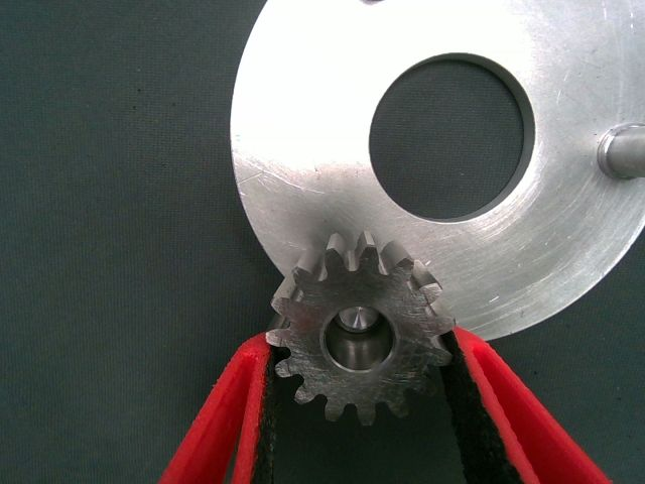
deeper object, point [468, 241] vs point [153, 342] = point [153, 342]
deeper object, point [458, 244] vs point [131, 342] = point [131, 342]
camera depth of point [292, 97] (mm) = 115
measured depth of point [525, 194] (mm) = 120
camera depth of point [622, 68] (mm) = 110
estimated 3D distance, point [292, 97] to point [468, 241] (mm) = 70
